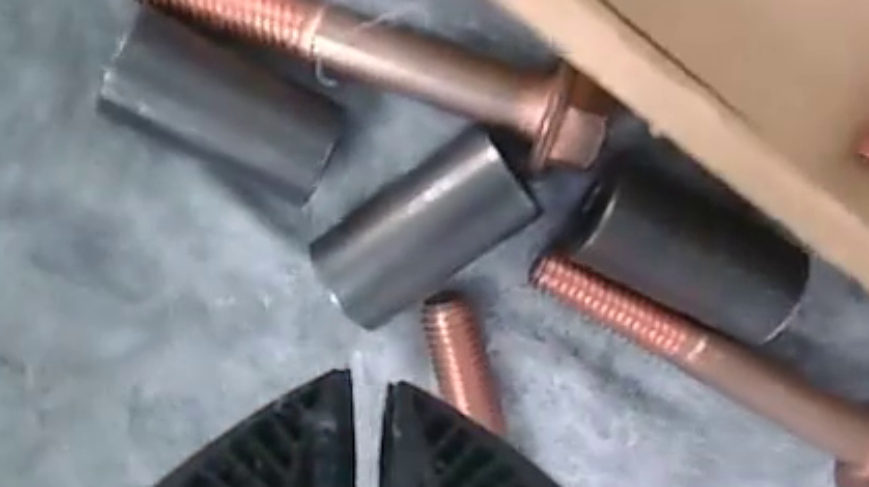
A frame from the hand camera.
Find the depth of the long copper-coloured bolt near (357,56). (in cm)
roughly 14.0 centimetres
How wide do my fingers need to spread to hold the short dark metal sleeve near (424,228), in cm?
roughly 1.7 centimetres
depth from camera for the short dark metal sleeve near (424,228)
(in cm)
roughly 14.2 centimetres
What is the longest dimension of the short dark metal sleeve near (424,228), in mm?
roughly 34 millimetres
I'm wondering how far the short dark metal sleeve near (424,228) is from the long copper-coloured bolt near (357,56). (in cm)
roughly 2.8 centimetres
